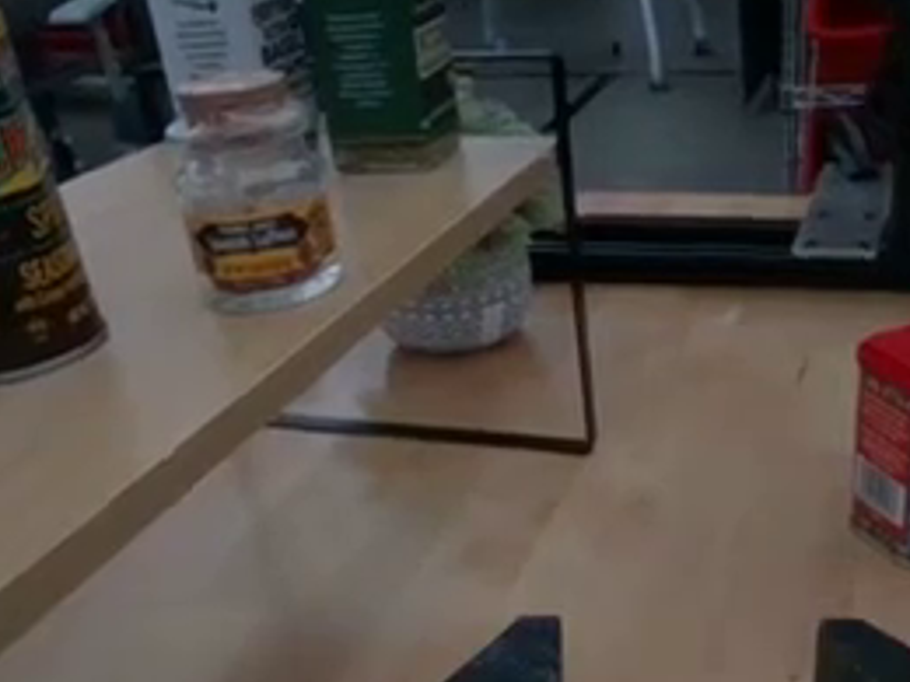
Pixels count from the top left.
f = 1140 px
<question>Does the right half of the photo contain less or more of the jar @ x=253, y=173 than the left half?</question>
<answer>less</answer>
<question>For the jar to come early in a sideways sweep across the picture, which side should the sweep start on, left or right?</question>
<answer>left</answer>
